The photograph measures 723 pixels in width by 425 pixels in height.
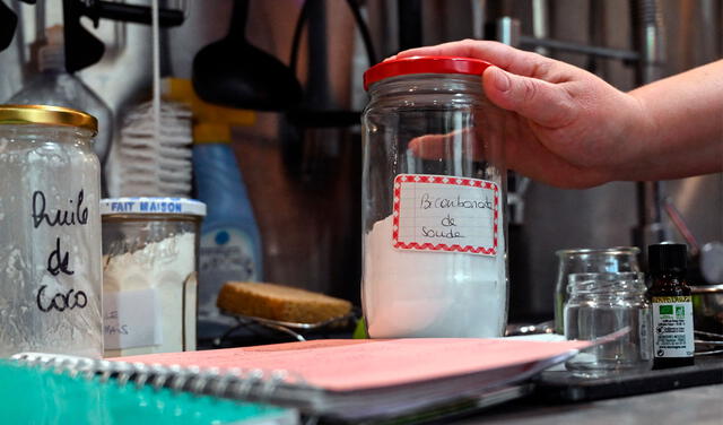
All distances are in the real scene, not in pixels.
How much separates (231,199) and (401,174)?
0.56 m

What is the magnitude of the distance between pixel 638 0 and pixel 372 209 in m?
0.99

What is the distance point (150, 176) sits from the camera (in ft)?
3.38

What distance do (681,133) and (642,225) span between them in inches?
28.2

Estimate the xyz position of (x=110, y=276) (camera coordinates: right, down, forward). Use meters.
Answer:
(-0.22, 0.06, 0.71)

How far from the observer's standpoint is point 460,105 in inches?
25.6

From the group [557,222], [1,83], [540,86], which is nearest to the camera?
[540,86]

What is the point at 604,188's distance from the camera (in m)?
1.52

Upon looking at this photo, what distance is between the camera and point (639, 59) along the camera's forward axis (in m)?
1.47

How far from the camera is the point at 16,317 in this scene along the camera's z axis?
0.55 meters

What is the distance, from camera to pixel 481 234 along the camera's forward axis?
0.60 metres

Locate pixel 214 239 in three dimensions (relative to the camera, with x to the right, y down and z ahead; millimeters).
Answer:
(-205, 37, 1113)

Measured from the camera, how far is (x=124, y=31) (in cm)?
110

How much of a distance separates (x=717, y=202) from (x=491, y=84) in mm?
1200

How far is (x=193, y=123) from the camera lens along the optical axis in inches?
44.5

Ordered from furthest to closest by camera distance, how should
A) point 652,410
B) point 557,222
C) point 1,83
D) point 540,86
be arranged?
point 557,222 → point 1,83 → point 540,86 → point 652,410

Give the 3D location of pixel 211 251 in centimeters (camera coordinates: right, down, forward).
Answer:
(-21, 5, 111)

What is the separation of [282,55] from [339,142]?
6.4 inches

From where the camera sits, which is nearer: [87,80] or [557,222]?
[87,80]

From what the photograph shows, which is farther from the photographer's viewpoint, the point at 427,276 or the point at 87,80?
the point at 87,80

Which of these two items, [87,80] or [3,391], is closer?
[3,391]

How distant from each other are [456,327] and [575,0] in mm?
1100

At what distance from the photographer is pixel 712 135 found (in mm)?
840
